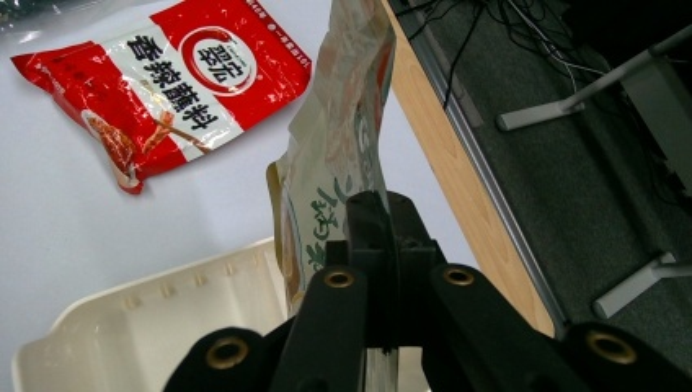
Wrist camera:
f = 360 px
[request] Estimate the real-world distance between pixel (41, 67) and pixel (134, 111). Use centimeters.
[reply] 7.6 centimeters
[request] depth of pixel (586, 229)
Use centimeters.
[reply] 142.7 centimeters
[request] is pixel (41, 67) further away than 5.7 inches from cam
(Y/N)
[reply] Y
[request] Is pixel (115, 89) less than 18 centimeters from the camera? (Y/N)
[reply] N
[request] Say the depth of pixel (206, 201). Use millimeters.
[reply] 322 millimeters
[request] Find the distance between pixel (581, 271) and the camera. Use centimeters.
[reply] 135.4 centimeters
